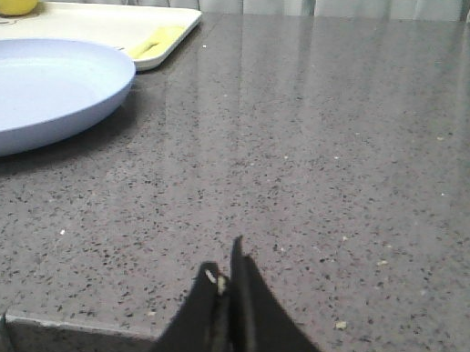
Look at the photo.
Straight-line range from the fingertips to the plate seen at <9, 96>: 0.348 m.
